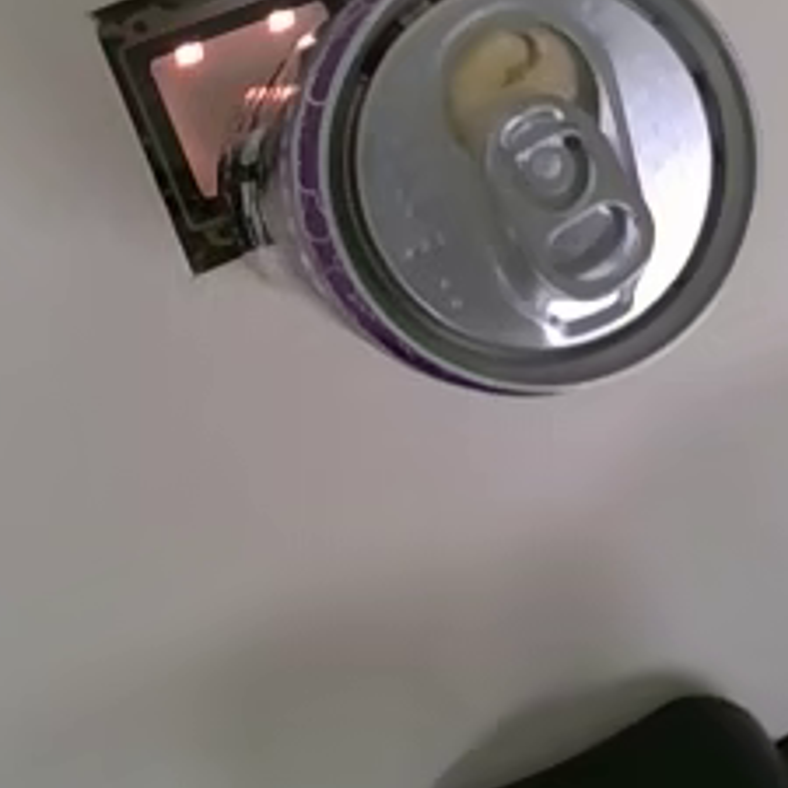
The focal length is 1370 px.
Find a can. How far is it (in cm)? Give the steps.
Position in the image: (502, 159)
Opposite edges: (355, 1), (684, 330)
Apparent span = sqrt((684 - 355)^2 + (330 - 1)^2) = 465 px
Real span ≈ 5.5 cm
Distance from the camera = focal length * real span / apparent span = 1370 * 5.5 / 465 = 16.2 cm
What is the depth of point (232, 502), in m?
0.303
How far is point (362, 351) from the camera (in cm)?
31.0
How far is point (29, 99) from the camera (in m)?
0.290
